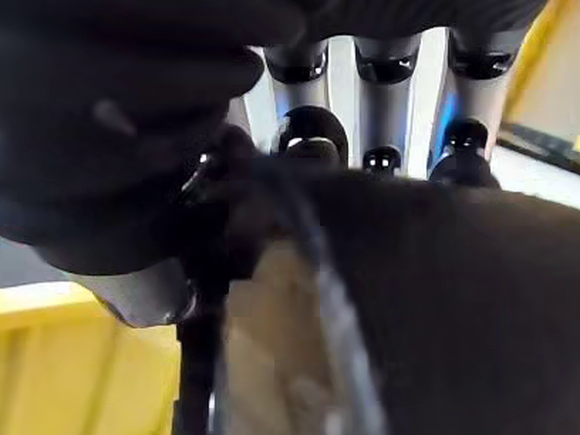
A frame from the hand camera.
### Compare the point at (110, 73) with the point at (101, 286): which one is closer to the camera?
I'd say the point at (110, 73).

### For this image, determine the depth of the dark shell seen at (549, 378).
Looks like 4.9 centimetres.

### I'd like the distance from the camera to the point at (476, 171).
12.3 centimetres from the camera.

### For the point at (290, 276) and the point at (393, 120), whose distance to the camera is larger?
The point at (393, 120) lies farther out.

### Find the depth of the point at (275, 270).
I'd estimate 6.8 centimetres.

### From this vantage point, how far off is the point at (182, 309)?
Looks like 8.8 centimetres.

